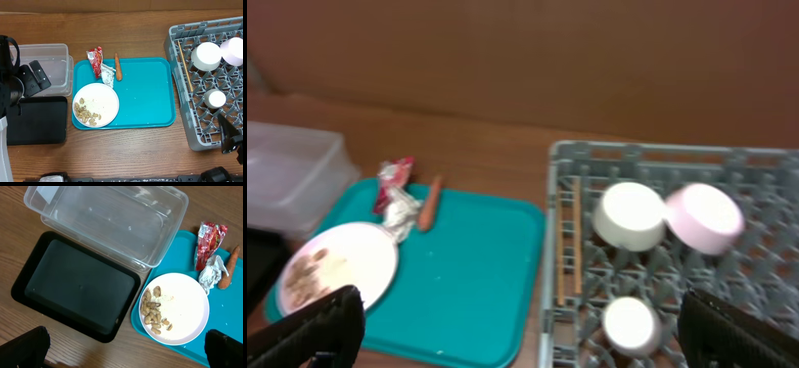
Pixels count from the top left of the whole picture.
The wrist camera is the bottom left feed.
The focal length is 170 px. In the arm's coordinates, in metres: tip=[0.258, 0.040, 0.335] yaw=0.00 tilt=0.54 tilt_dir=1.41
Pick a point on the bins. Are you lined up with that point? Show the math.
Bins: pixel (79, 290)
Going straight down, the gripper lands at: (114, 299)
Gap right in the image ~ -0.091 m
Gap up in the image ~ 0.025 m
Image right, in the arm's axes = (cos(yaw), sin(yaw)) = (cos(0.00), sin(0.00)) = (1.000, 0.000)
Image up, in the arm's axes = (-sin(yaw), cos(yaw)) = (0.000, 1.000)
Move = gap right * image right + gap up * image up = -0.091 * (1.000, 0.000) + 0.025 * (0.000, 1.000) = (-0.091, 0.025) m
Target = tip + move = (0.258, 0.040) + (-0.091, 0.025) = (0.167, 0.065) m
Length of the move = sqrt((-0.091)**2 + 0.025**2) = 0.094 m
Lined up (within 0.02 m)? 0.094 >= 0.02, so no
